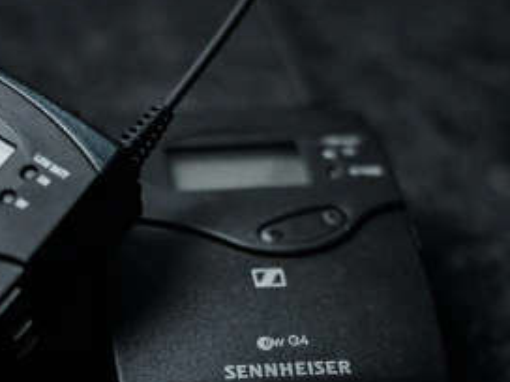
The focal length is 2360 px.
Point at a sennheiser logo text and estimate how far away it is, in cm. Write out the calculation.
Position in the image: (284, 369)
Edges: (224, 373), (351, 367)
Span in pixels = sqrt((351 - 224)**2 + (373 - 367)**2) = 127 px
Real span ~ 2.4 cm
Distance = focal length * real span / span in pixels = 2360 * 2.4 / 127 = 44.6 cm
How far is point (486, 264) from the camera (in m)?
0.51
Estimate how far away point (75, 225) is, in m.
0.43
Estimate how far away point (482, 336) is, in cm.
49.3
